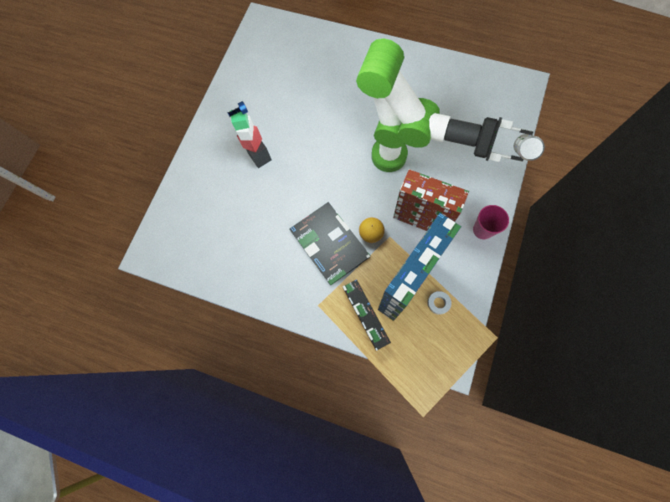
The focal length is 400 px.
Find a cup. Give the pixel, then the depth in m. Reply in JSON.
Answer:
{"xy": [491, 222], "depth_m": 1.116}

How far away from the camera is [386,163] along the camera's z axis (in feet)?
3.816

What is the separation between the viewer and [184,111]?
2.369 metres

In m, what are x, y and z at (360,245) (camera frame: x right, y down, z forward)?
(0.072, -0.015, 1.121)

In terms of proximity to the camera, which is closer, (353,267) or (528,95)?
(353,267)

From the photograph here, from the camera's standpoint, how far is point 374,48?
0.843 m

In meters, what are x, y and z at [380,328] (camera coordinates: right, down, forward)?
(0.119, 0.201, 1.030)

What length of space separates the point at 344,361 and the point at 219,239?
103.0 centimetres

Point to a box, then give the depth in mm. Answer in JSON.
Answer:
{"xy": [366, 315], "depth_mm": 1041}

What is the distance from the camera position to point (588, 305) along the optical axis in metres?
1.198

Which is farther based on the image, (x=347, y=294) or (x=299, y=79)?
(x=299, y=79)

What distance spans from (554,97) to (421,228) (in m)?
1.704

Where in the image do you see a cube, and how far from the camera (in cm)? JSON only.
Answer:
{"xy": [239, 121], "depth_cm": 101.9}

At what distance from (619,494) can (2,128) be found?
11.436 feet

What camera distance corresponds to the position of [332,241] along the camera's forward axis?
1.129 m

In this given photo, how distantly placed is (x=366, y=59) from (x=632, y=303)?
88.0 centimetres

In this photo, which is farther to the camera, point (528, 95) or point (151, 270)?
point (528, 95)

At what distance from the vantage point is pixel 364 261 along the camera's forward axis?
3.678 feet

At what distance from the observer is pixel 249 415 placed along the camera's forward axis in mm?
1410

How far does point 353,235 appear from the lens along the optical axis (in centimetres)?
113.1
